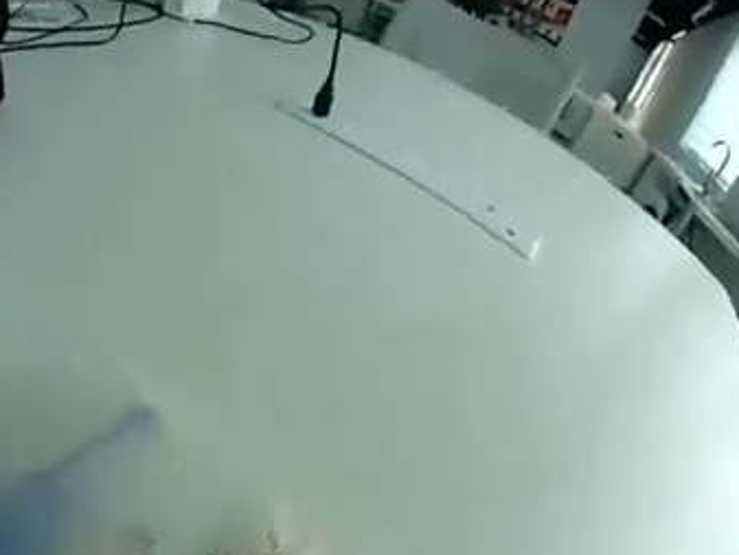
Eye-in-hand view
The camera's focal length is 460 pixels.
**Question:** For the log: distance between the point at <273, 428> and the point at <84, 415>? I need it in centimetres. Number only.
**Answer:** 8.1

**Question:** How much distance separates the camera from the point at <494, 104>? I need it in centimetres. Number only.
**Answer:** 90.3

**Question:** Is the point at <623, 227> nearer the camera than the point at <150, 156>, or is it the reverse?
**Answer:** point at <150, 156>

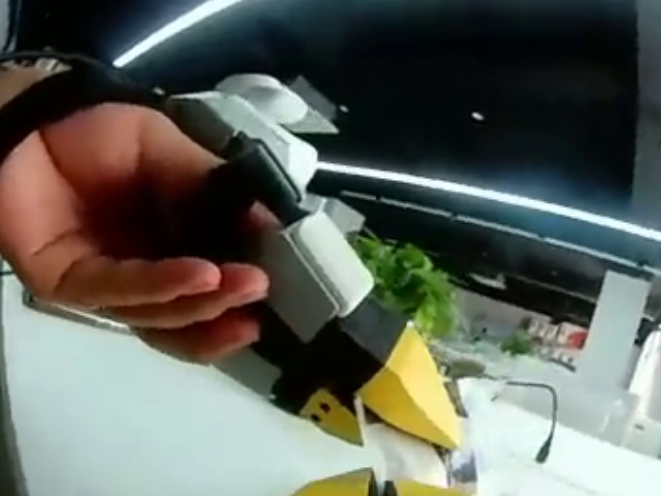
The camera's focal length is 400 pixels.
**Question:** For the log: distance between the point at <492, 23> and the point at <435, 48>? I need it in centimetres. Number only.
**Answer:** 53.9

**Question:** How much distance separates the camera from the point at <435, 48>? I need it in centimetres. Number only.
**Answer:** 262.8

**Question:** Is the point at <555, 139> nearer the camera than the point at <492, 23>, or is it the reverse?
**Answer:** point at <492, 23>

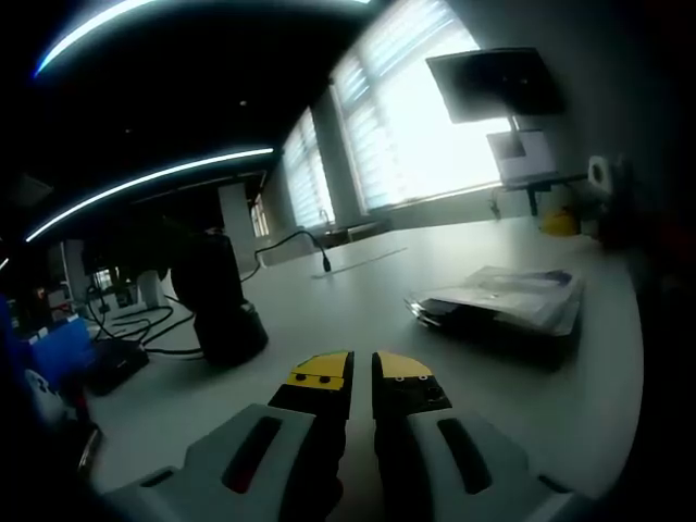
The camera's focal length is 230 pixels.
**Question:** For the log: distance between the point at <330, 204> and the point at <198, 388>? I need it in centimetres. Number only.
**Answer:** 306.3

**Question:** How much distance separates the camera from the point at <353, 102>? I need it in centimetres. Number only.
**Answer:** 205.9

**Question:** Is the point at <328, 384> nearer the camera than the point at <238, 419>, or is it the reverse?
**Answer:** point at <238, 419>

